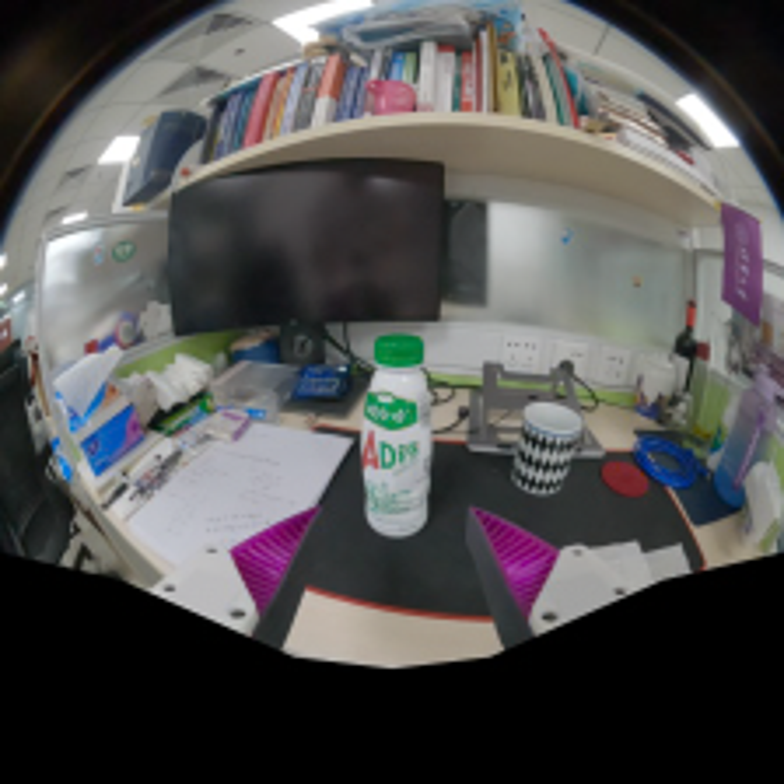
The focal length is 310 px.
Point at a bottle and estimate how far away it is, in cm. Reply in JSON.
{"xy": [397, 439], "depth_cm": 24.1}
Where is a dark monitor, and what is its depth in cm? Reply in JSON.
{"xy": [309, 253], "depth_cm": 50.2}
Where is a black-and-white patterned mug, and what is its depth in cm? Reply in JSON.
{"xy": [547, 446], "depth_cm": 31.5}
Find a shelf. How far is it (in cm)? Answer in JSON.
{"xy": [421, 145], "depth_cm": 37.0}
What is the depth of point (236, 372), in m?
0.572
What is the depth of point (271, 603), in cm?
6.7
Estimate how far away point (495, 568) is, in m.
0.091
